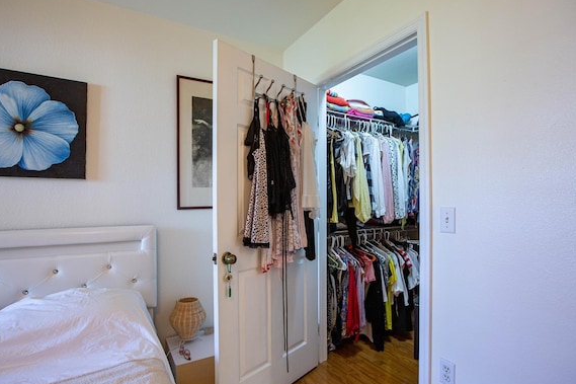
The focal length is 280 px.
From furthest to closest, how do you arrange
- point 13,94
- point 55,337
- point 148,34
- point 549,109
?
point 148,34 → point 13,94 → point 55,337 → point 549,109

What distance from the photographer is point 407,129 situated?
2.88 m

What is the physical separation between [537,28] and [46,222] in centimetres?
260

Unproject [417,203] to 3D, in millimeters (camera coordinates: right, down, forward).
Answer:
(1211, 109, 2611)

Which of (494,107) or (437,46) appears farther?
(437,46)

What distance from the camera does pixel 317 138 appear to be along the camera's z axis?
209cm

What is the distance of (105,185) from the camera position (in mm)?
1879

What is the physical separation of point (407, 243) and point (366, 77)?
177cm

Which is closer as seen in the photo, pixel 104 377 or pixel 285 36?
pixel 104 377

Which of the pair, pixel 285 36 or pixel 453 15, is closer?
pixel 453 15

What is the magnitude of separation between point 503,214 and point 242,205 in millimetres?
1201

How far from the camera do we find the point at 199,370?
1.71m

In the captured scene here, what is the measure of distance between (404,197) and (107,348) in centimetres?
235

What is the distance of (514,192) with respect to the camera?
3.52 ft

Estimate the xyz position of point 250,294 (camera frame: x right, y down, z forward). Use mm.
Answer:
(-216, 592, 1592)

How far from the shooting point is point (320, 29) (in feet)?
6.85

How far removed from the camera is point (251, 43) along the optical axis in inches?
94.9

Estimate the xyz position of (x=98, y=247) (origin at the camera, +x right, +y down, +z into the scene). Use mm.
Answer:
(-1215, 360, 1779)

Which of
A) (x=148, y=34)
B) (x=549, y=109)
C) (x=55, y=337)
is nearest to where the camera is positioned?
(x=549, y=109)

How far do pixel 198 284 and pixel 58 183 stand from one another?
115 cm

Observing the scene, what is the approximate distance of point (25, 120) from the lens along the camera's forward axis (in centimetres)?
165

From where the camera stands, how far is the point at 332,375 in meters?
1.96

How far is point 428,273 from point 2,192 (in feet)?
7.82
